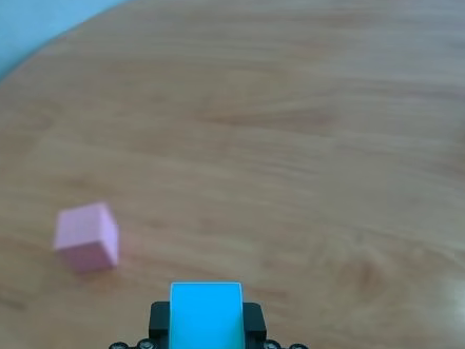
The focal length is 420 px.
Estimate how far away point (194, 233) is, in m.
0.272
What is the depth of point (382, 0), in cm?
40.5
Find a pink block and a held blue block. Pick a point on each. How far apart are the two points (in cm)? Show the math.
Pink block: at (88, 236), depth ≈ 24.8 cm
Held blue block: at (206, 326), depth ≈ 16.3 cm
Gap across the image ≈ 7.2 cm
Depth gap = 24.8 - 16.3 = 8.5 cm
Straight-line distance = √(gap across the image² + depth gap²) = √(7.2² + 8.5²) = 11.1 cm
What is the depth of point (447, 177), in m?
0.262
